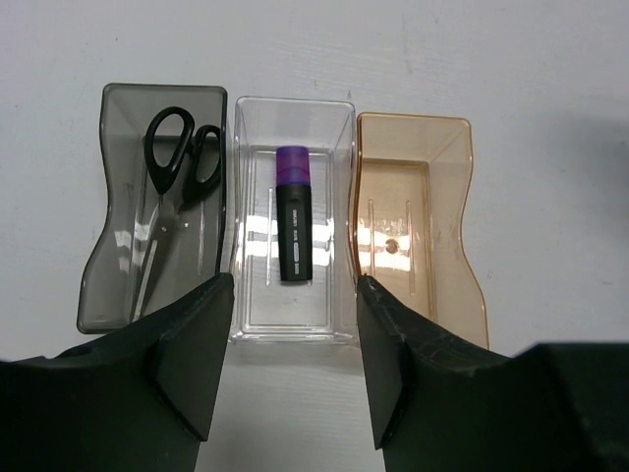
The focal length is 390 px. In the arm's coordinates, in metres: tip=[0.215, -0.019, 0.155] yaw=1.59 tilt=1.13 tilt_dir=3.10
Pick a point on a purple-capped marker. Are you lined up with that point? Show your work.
Purple-capped marker: pixel (293, 191)
Where the gripper would land if lowered vertically: (277, 309)
Gap right in the picture ~ 0.009 m
Gap up in the picture ~ 0.087 m
Picture right, in the arm's axes = (cos(yaw), sin(yaw)) = (cos(1.59), sin(1.59)) = (-0.019, 1.000)
Picture up, in the arm's axes = (-sin(yaw), cos(yaw)) = (-1.000, -0.019)
Move = gap right * picture right + gap up * picture up = 0.009 * (-0.019, 1.000) + 0.087 * (-1.000, -0.019) = (-0.087, 0.007) m
New position = tip + move = (0.215, -0.019) + (-0.087, 0.007) = (0.128, -0.012) m
Distance to move = sqrt((-0.087)**2 + 0.007**2) = 0.087 m
Lined up (within 0.02 m)? 0.087 >= 0.02, so no
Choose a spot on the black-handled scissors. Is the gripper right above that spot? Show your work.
Black-handled scissors: pixel (195, 191)
Where the gripper would land if lowered vertically: (277, 309)
Gap right in the picture ~ -0.065 m
Gap up in the picture ~ 0.086 m
Picture right, in the arm's axes = (cos(yaw), sin(yaw)) = (cos(1.59), sin(1.59)) = (-0.019, 1.000)
Picture up, in the arm's axes = (-sin(yaw), cos(yaw)) = (-1.000, -0.019)
Move = gap right * picture right + gap up * picture up = -0.065 * (-0.019, 1.000) + 0.086 * (-1.000, -0.019) = (-0.085, -0.067) m
New position = tip + move = (0.215, -0.019) + (-0.085, -0.067) = (0.130, -0.086) m
Distance to move = sqrt((-0.085)**2 + (-0.067)**2) = 0.108 m
Lined up (within 0.02 m)? 0.108 >= 0.02, so no
